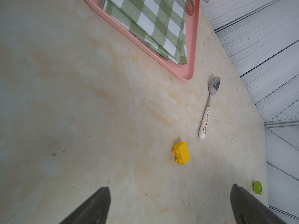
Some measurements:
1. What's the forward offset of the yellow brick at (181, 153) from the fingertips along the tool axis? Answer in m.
Approximately 0.108 m.
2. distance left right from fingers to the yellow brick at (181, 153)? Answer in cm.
Right by 2.3 cm.
